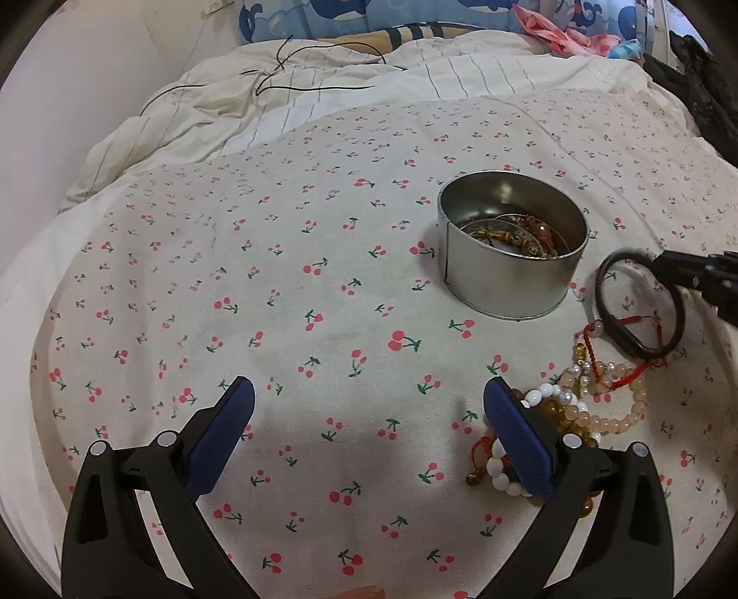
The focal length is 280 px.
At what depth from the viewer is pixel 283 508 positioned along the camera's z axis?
0.120 m

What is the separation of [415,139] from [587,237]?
238mm

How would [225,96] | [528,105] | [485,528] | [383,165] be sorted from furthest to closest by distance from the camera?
[225,96] > [528,105] > [383,165] > [485,528]

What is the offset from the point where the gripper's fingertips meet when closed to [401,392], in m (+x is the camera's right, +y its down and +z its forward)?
(0.019, 0.015, 0.015)

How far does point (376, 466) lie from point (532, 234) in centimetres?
18.0

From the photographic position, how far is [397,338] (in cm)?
16.0

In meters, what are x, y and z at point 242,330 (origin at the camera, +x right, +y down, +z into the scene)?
(-0.088, 0.021, 0.190)

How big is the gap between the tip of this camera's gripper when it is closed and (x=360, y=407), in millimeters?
29

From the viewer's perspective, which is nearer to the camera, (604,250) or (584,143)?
(604,250)

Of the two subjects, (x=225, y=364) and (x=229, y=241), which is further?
(x=229, y=241)

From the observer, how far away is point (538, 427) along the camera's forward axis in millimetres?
70

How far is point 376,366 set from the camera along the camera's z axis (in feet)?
0.514

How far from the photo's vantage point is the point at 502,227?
0.191m

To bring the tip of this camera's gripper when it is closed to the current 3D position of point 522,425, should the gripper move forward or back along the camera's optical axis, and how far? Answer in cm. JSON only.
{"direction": "back", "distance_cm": 5.7}

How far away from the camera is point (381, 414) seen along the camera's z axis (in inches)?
5.62

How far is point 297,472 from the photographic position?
0.132 meters

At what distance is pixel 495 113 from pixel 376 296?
32.8cm

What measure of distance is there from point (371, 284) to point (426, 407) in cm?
8.6

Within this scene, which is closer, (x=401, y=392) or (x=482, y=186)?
(x=401, y=392)

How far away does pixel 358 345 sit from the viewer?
6.53 inches

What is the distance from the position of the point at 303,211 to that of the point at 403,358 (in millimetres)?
159

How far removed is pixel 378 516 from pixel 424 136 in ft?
1.179

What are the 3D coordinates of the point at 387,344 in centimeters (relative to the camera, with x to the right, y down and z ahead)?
(1.2, 2.5, 16.1)

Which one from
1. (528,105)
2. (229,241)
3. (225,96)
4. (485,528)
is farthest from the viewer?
(225,96)

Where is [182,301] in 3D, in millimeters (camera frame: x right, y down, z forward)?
(-165, 1, 217)

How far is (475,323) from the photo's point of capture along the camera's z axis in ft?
0.514

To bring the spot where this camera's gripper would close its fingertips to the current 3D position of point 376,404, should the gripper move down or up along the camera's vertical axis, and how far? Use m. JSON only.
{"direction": "down", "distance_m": 0.022}
